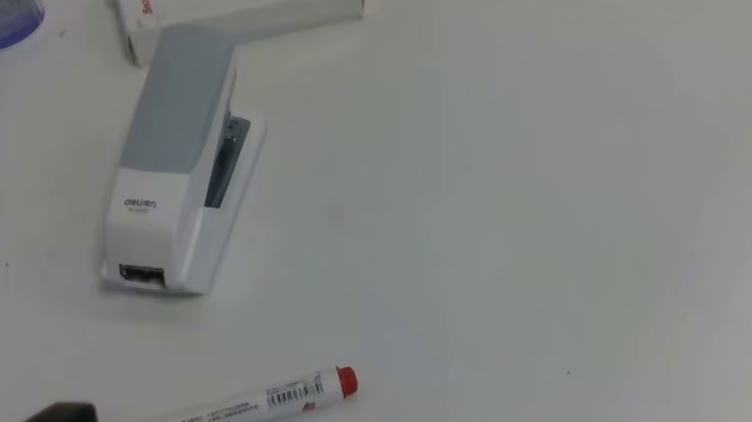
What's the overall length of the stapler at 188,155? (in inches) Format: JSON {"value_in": 5.4}
